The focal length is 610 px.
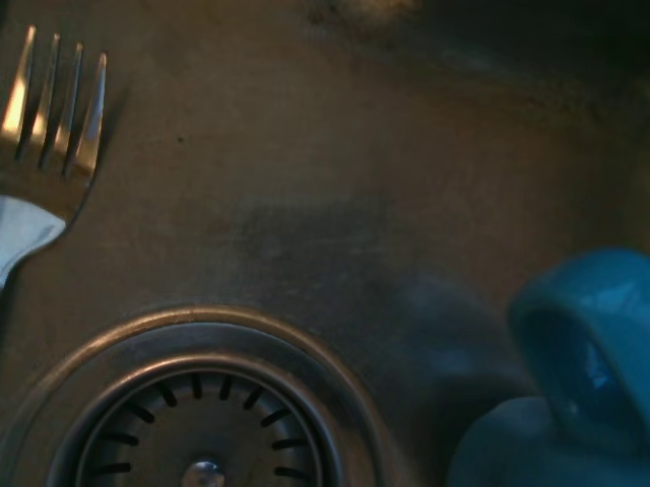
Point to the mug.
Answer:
(569, 375)

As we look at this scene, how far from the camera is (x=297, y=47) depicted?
0.557ft

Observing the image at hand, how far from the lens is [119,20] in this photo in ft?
0.539

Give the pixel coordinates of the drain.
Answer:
[202, 406]

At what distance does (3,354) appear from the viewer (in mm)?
156

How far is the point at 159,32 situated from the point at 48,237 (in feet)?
0.204

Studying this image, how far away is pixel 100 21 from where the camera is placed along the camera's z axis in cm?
16.4

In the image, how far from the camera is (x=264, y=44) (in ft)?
0.554

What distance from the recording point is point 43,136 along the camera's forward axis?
16.0 cm

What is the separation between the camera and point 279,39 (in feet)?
0.555

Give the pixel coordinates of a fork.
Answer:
(51,185)

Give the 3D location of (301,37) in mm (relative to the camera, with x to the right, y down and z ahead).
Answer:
(-9, -58, 170)

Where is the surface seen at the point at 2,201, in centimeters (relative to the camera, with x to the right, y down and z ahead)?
(-8.5, -1.2, 15.7)

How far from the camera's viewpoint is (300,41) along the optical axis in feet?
0.558
